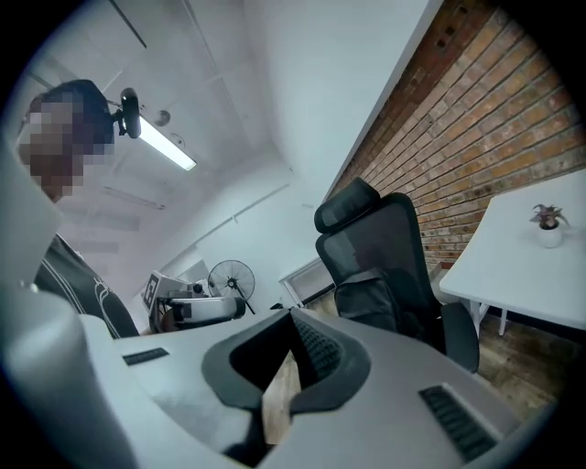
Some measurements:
Question: Check: pixel column 214, row 219 nearer than 2m to camera? Return a boolean.
Answer: false

Question: Which sits in front relative to the camera, pixel column 363, row 331 or pixel column 304, row 267?
Answer: pixel column 363, row 331

Question: closest to cam between pixel column 334, row 229 and pixel column 303, row 276?
Answer: pixel column 334, row 229

Question: From where this photo was taken, how far away is pixel column 257, row 132? (Unit: meters) A rough figure will do.
Answer: around 2.0m

